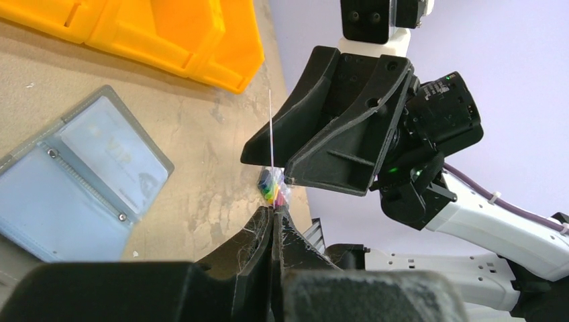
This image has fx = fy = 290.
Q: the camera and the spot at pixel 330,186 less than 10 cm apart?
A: no
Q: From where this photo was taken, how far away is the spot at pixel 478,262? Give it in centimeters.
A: approximately 40.5 cm
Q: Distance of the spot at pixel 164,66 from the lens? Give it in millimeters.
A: approximately 288 mm
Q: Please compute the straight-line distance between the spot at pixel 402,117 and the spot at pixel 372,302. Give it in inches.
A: approximately 10.7 in
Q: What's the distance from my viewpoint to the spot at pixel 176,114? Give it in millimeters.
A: approximately 339 mm
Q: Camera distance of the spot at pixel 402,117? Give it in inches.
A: approximately 10.8 in
